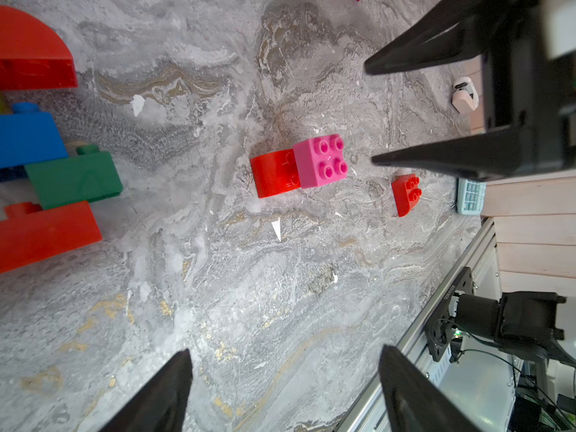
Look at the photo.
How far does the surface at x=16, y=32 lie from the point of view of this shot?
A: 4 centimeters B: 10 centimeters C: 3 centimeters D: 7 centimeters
B
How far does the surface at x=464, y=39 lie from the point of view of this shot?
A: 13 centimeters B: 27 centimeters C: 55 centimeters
A
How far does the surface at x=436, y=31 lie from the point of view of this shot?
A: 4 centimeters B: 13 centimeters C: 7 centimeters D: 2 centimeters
B
